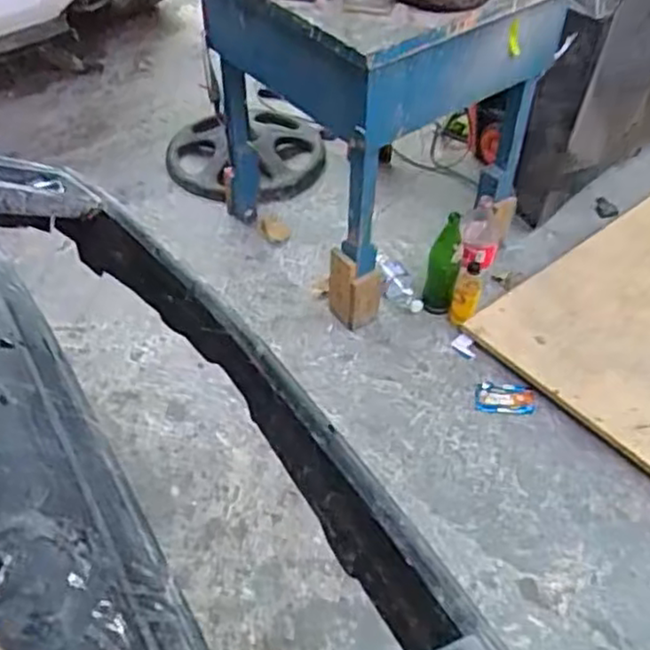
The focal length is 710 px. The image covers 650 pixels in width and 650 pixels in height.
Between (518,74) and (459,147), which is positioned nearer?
(518,74)

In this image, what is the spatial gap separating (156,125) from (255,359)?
1878 millimetres

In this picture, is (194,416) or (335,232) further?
(335,232)

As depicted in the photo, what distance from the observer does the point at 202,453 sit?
1.500 m

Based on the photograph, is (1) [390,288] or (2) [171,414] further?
(1) [390,288]

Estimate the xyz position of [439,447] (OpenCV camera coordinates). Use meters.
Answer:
(0.242, 0.258, 1.526)

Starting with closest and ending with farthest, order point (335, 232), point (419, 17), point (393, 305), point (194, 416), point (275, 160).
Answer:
point (419, 17), point (194, 416), point (393, 305), point (335, 232), point (275, 160)

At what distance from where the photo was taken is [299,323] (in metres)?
1.763

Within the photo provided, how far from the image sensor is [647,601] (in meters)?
1.337

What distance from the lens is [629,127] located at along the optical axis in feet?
7.699

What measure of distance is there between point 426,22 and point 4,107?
1850mm

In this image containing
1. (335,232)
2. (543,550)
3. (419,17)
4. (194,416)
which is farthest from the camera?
(335,232)

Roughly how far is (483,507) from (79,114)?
76.93 inches

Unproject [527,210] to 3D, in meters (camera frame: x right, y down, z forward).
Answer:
(0.568, -0.322, 1.998)

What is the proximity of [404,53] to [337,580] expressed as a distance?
949 mm

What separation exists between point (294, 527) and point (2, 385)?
3.299 ft

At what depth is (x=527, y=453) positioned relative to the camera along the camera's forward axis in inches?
59.55

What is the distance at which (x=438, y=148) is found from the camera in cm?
238.5

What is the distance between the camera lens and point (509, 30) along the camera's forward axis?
4.451 feet

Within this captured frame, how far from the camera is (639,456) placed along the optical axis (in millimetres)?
1471

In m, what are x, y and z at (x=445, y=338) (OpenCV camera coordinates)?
(0.289, 0.032, 1.720)

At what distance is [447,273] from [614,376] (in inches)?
16.94

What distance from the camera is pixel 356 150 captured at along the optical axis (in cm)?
138.6
